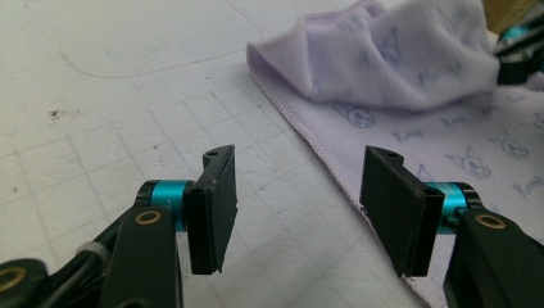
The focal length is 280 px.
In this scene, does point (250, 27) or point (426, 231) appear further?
point (250, 27)

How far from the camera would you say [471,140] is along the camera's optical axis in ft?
0.678

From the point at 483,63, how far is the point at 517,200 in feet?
0.304

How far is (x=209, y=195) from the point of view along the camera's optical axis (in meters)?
0.070

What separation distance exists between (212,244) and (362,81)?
157mm

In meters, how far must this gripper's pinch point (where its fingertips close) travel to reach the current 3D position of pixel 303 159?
0.044

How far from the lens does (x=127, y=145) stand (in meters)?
0.136

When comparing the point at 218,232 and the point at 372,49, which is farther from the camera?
the point at 372,49

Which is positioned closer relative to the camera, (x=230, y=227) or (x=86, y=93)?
(x=230, y=227)

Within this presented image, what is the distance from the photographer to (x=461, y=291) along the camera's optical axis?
0.210ft

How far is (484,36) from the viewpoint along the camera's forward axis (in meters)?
0.191

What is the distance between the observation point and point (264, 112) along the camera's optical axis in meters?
0.175

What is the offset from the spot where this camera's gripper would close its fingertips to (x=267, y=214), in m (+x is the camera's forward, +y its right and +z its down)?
(0.016, -0.012, 0.021)

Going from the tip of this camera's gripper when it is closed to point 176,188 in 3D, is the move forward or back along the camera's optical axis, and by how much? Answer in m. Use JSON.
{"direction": "back", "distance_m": 0.036}

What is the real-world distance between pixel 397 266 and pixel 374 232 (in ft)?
0.204

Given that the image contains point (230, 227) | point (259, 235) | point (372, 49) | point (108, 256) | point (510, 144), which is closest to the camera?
point (108, 256)

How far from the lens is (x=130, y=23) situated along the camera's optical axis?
0.666 ft

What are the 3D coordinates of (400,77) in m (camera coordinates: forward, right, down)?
(0.190, 0.088, -0.052)

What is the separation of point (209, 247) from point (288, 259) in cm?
5.7

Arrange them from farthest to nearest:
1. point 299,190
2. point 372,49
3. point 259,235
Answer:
1. point 372,49
2. point 299,190
3. point 259,235

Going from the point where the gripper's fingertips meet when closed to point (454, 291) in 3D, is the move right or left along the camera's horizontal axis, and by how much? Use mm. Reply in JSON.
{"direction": "right", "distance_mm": 34}

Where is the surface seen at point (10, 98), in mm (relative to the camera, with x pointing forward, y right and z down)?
(138, -130, -28)

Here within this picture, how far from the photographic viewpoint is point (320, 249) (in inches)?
4.92

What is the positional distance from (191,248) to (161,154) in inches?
3.08

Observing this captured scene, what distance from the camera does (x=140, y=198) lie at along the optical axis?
75 millimetres

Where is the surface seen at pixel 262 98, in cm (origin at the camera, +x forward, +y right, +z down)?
(18.3, -0.6, -3.6)
